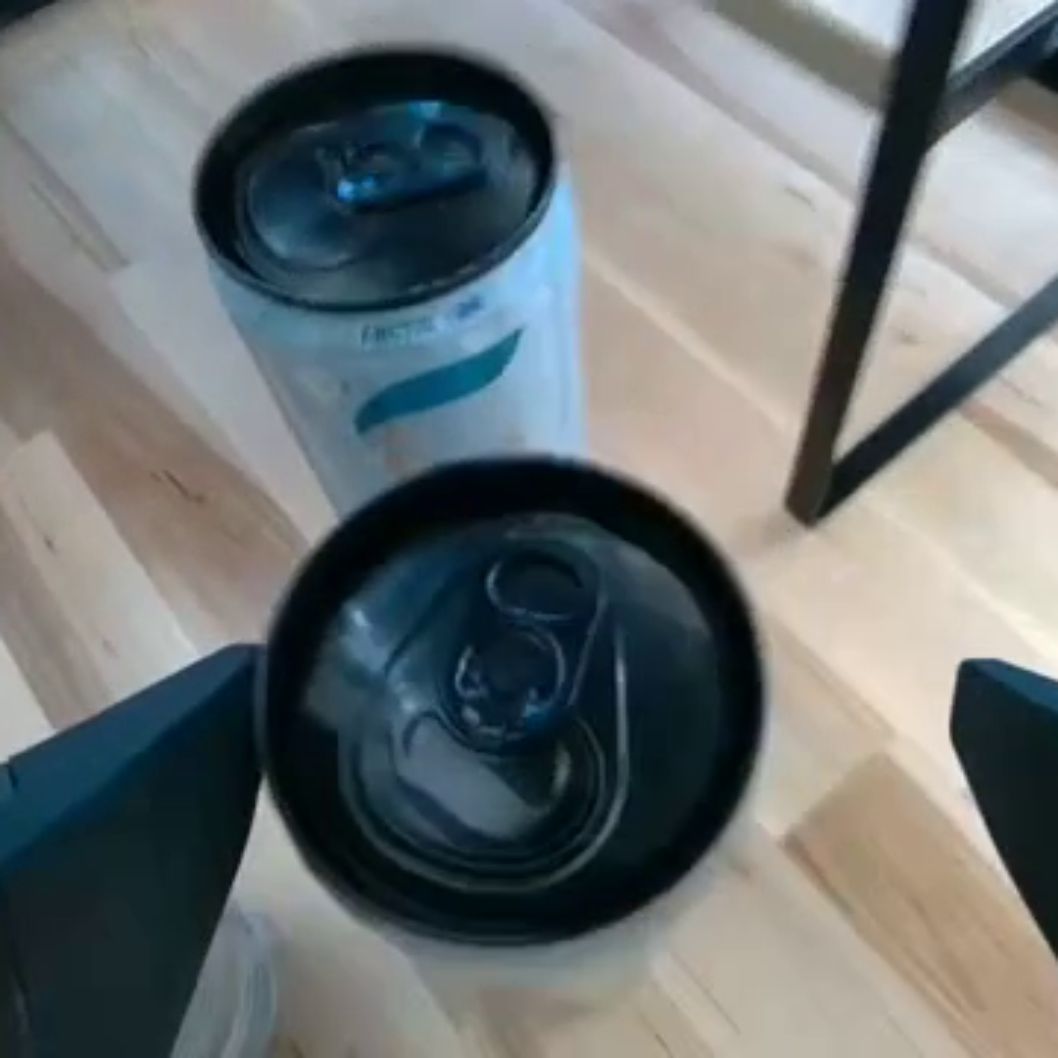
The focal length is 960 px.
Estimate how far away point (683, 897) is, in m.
0.091
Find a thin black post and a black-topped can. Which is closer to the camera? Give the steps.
Thin black post: pixel (880, 242), depth ≈ 18.2 cm
Black-topped can: pixel (518, 700), depth ≈ 9.9 cm
Depths: 9.9 < 18.2
Closer: black-topped can
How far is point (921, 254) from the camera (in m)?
0.324
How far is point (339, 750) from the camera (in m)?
0.098
